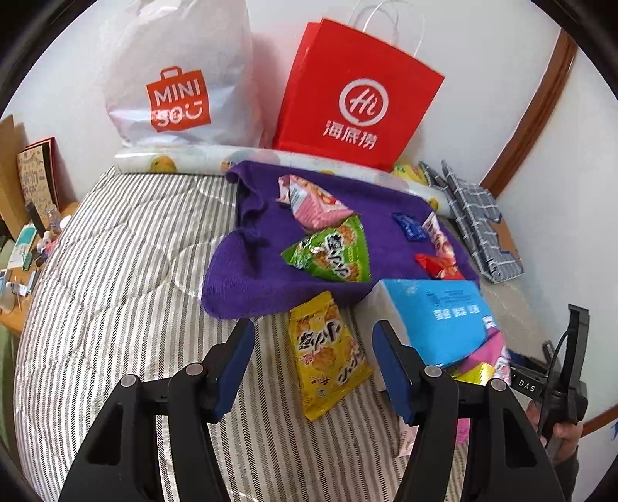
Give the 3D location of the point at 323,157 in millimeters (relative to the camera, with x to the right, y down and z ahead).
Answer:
(16, -169, 355)

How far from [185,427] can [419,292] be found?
0.642 ft

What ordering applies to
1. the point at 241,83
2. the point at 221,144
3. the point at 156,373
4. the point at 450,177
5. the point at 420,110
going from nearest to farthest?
the point at 156,373 → the point at 241,83 → the point at 221,144 → the point at 420,110 → the point at 450,177

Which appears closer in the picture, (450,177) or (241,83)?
(241,83)

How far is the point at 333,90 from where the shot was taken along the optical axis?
0.970ft

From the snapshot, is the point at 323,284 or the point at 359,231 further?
the point at 359,231

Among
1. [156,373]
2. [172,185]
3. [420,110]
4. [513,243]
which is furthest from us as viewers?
[513,243]

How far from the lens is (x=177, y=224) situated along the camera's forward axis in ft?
0.774

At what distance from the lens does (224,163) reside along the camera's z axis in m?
0.292

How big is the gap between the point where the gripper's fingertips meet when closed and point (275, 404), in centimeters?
8.0

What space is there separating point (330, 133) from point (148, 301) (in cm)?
35.9

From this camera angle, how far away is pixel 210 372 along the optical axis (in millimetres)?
72

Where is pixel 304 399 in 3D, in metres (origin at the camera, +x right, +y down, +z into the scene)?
(-0.007, 0.098, 0.150)

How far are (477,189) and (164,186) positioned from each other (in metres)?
0.736

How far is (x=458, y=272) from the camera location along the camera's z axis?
11.31 inches

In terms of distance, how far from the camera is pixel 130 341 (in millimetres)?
141

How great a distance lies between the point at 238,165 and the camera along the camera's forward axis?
0.283m

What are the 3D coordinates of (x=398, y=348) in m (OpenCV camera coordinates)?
(0.035, 0.036, 0.091)

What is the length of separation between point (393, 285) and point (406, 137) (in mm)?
324

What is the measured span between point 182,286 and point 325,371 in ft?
0.476

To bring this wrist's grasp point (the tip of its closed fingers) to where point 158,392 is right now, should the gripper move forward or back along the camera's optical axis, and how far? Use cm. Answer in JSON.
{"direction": "back", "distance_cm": 6.8}

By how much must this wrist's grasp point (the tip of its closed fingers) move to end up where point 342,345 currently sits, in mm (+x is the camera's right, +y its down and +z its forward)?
(20, 22, 27)

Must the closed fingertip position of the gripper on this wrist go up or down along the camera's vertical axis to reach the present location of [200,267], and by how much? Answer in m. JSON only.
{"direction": "up", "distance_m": 0.030}

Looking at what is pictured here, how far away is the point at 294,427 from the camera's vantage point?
0.473ft

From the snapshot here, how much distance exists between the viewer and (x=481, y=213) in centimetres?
49.7

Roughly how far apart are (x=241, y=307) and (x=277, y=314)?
38mm

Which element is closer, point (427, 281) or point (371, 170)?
point (427, 281)
